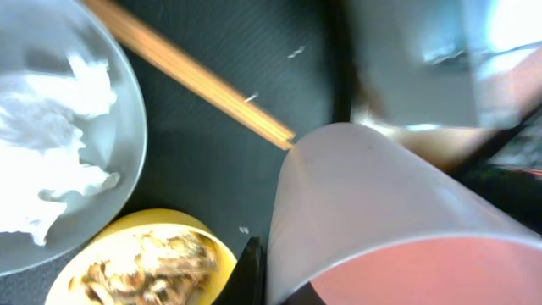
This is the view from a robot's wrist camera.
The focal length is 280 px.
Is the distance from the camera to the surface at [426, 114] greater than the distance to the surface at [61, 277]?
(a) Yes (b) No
(a) Yes
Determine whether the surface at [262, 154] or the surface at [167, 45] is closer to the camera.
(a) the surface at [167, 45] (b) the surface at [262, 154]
(a) the surface at [167, 45]
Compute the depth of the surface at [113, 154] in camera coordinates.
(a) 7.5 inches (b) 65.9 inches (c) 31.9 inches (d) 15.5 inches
(a) 7.5 inches
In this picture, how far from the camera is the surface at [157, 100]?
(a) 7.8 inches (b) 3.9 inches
(a) 7.8 inches
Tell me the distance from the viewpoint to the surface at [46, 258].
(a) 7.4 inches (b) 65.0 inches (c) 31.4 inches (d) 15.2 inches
(a) 7.4 inches
